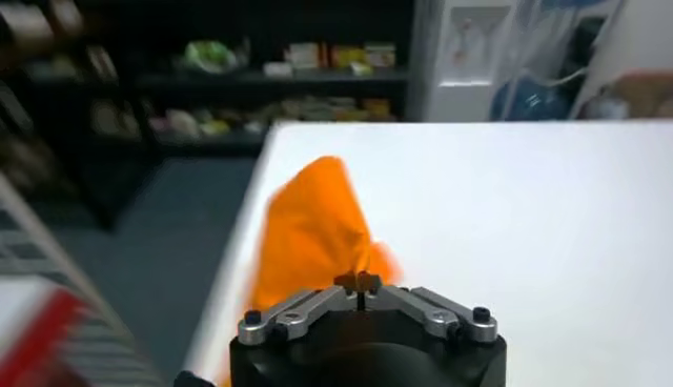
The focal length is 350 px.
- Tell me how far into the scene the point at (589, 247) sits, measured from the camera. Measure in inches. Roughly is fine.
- About 15 in.
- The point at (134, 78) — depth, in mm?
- I'd say 1691 mm.
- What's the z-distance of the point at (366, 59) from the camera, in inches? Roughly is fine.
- It's about 68 in away.
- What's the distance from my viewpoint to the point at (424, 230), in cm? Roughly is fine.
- Approximately 42 cm.
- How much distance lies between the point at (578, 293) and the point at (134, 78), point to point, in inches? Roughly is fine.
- Best guess: 77 in.
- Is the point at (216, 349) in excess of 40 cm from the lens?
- no
